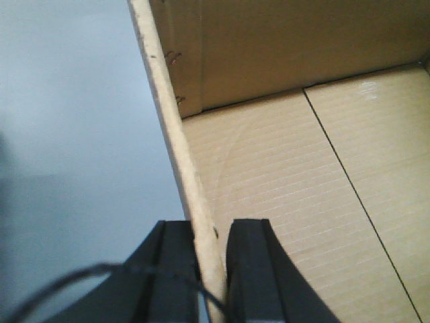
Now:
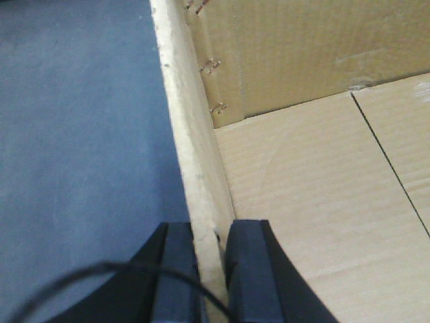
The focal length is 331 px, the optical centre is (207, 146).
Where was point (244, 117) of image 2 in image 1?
[202, 110]
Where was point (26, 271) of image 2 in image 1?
out of view
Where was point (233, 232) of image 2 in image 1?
on the gripper
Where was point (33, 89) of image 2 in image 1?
out of view
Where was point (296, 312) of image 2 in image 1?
on the gripper
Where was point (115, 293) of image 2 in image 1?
on the gripper
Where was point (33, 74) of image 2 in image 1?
out of view
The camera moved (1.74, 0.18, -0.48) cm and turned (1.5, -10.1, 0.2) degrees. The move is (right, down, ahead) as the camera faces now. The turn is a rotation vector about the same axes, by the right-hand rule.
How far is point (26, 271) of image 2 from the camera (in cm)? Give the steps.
Same point in image 1: out of view, so can't triangulate
Depth ≈ 39.2 cm
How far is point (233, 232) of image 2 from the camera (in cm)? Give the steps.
Same point in image 1: it moves with the camera, so can't triangulate
Depth ≈ 9.5 cm
